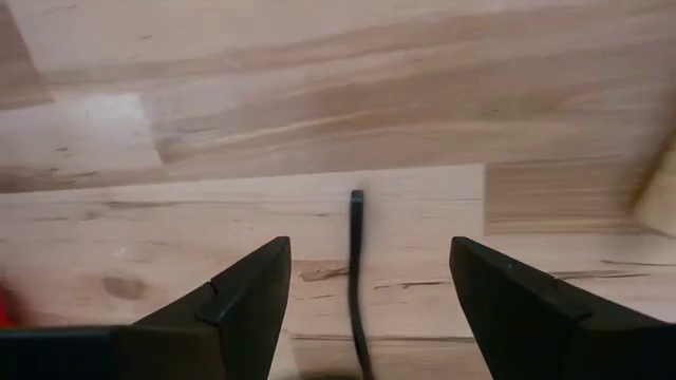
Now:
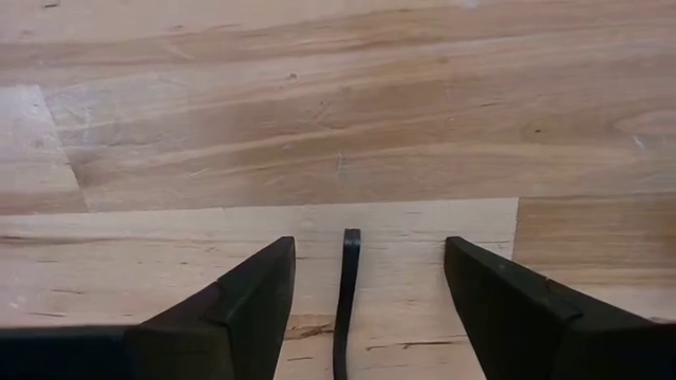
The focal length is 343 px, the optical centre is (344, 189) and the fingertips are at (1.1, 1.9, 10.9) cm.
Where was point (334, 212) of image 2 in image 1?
[345, 178]
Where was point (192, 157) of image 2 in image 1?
[242, 139]
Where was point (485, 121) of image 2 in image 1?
[453, 105]
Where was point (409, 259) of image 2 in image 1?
[404, 214]
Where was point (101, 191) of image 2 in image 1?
[179, 166]
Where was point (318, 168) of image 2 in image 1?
[332, 144]
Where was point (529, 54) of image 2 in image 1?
[483, 53]
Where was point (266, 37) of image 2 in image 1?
[290, 51]
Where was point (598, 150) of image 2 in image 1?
[546, 124]
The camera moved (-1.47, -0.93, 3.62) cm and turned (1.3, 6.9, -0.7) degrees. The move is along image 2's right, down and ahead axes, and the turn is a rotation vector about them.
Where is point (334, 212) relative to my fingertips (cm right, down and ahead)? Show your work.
Match in image 1: (345, 178)
Lens distortion: small
Without the rotation = (345, 178) rotated by (-1.3, -6.9, 0.7) degrees = (304, 186)
Parallax in x = 304 - 334 = -30 px
Pixels from centre = 304 - 344 = -40 px
Depth = (focal length × move right - pixels from centre × move ahead) / parallax = (343 × (-1.47) - (-40) × 3.62) / (-30) = (-504.21 - (-144.8)) / (-30) = -359.41 / (-30) = 12.0 cm
Right of the camera = (x - centre x) × depth / focal length = (334 - 344) × 12.0 / 343 = -0.3 cm
Down from the camera = (y - centre y) × depth / focal length = (212 - 189) × 12.0 / 343 = 0.8 cm
Offset = (right, down, depth) - fingertips = (-0.3, 0.8, 12.0) - (1.1, 1.9, 10.9) = (-1.4, -1.1, 1.1) cm
Between the fingers? maybe
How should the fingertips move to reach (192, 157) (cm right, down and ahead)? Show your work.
Match in image 1: (242, 139)
Lens distortion: small
Without the rotation = (242, 139) rotated by (-1.3, -6.9, 0.7) degrees = (196, 143)
Parallax in y = 143 - 157 = -14 px
Pixels from centre = 143 - 189 = -46 px
Depth = (focal length × move down - pixels from centre × move ahead) / parallax = (343 × (-0.93) - (-46) × 3.62) / (-14) = (-318.99 - (-166.52)) / (-14) = -152.47 / (-14) = 10.9 cm
Right of the camera = (x - centre x) × depth / focal length = (192 - 344) × 10.9 / 343 = -4.8 cm
Down from the camera = (y - centre y) × depth / focal length = (157 - 189) × 10.9 / 343 = -1.0 cm
Offset = (right, down, depth) - fingertips = (-4.8, -1.0, 10.9) - (1.1, 1.9, 10.9) = (-5.9, -2.9, 0.0) cm
Between the fingers? no
